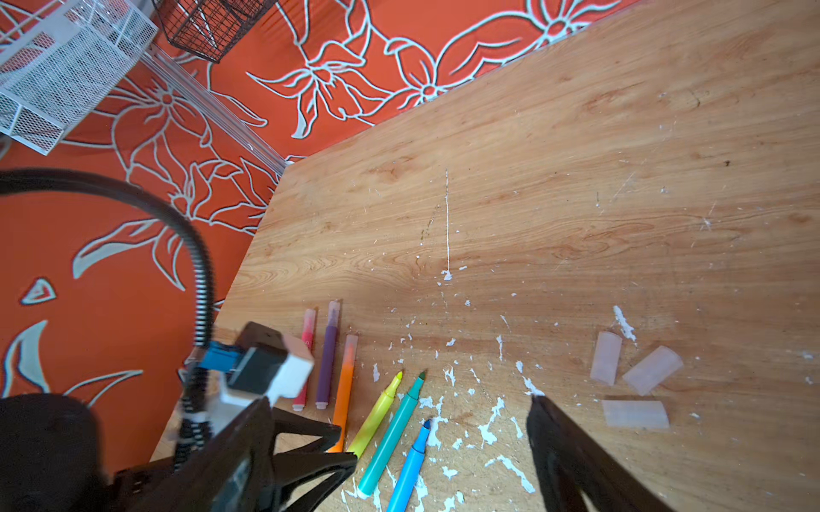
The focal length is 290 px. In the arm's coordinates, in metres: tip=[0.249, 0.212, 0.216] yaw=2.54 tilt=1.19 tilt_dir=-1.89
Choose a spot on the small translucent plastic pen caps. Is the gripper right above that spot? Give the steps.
Small translucent plastic pen caps: at (606, 363)
Where the gripper would land: (547, 453)
Offset right in the image ≈ 0.061 m
Offset up in the image ≈ 0.054 m
Image right, in the arm's axes = (cos(yaw), sin(yaw)) = (cos(2.54), sin(2.54)) = (-0.824, 0.566)
Image up, in the arm's axes = (-sin(yaw), cos(yaw)) = (-0.566, -0.824)
Move = offset right · image right + offset up · image up = 0.061 · (-0.824, 0.566) + 0.054 · (-0.566, -0.824) = (-0.081, -0.010) m
Goal = tip + move = (0.249, 0.212) + (-0.081, -0.010) = (0.168, 0.202) m
Distance to move = √((-0.081)² + (-0.010)²) = 0.082 m
Lined up (within 0.02 m)? 0.082 ≥ 0.02, so no
